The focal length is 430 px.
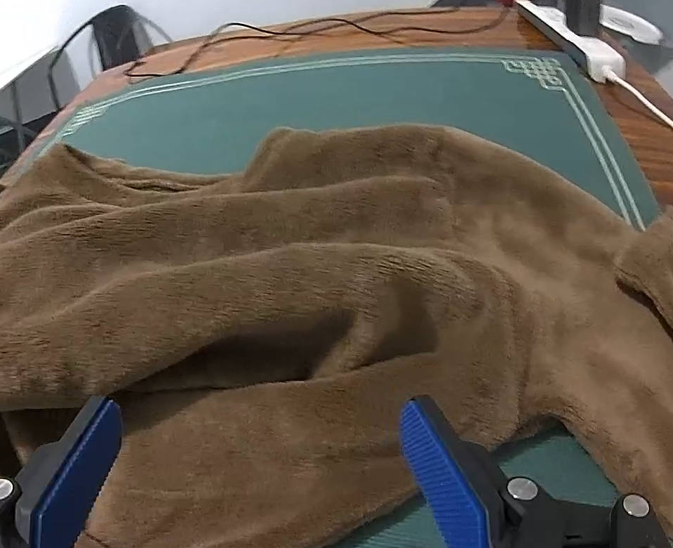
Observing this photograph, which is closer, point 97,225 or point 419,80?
point 97,225

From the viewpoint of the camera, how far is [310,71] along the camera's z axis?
51.3cm

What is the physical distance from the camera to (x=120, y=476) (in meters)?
0.191

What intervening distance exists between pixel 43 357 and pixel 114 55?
2.219 meters

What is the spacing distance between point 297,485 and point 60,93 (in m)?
2.604

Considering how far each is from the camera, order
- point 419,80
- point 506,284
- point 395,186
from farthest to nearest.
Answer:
point 419,80
point 395,186
point 506,284

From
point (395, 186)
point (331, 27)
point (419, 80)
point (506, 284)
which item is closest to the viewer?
point (506, 284)

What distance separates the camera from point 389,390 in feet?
0.649

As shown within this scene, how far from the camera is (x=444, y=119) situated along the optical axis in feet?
1.309

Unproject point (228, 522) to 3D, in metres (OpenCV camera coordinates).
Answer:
(-0.047, 0.118, 0.176)

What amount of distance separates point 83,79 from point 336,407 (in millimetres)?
2543

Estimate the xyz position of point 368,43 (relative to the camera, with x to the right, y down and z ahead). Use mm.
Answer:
(57, -329, 561)

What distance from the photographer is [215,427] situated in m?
0.197

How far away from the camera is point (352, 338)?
0.204 metres

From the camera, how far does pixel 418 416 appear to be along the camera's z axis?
107 mm

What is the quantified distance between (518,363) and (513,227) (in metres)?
0.101

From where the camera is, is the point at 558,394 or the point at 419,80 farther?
the point at 419,80

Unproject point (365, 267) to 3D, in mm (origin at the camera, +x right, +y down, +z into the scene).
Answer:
(14, -3, 203)

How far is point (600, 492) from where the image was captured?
6.46 inches

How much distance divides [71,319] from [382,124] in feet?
1.086

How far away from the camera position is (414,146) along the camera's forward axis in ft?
1.005

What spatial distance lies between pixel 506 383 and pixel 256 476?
126 millimetres
